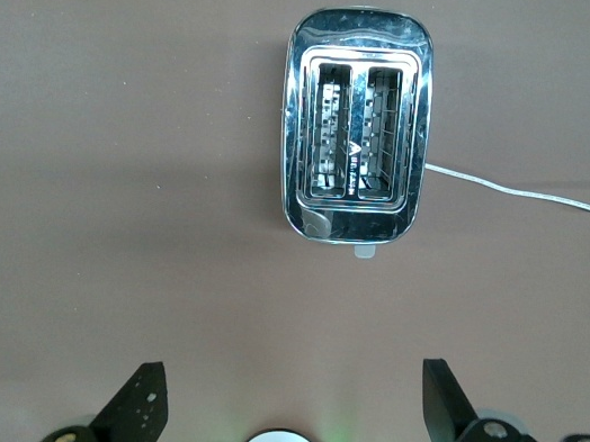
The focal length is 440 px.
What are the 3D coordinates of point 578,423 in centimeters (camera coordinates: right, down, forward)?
(49.8, 35.7, 73.7)

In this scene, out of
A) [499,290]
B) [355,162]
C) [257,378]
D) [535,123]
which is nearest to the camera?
[355,162]

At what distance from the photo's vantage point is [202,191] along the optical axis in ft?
2.188

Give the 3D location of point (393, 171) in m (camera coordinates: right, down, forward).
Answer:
(0.109, -0.055, 0.474)

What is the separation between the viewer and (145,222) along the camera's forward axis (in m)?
0.684

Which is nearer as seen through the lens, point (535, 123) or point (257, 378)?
point (535, 123)

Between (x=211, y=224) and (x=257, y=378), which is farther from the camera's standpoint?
(x=257, y=378)

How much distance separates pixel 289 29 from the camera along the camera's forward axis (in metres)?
0.600

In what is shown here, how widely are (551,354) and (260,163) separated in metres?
0.574

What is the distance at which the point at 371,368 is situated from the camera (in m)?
0.729

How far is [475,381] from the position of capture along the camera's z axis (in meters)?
0.726

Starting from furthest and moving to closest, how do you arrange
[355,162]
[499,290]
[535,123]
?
[499,290]
[535,123]
[355,162]

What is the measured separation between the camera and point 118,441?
12.1cm

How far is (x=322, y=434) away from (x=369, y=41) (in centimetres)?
65.1

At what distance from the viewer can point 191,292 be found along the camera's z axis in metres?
0.710

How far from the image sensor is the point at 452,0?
1.892 feet

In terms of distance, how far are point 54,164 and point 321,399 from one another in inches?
22.32

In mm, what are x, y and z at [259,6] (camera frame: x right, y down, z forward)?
(-49, -296, 594)

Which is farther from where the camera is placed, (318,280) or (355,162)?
(318,280)

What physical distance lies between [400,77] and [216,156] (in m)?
0.313

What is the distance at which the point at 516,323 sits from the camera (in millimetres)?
694

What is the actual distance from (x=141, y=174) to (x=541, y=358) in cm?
71.1

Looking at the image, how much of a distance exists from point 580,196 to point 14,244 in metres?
0.880
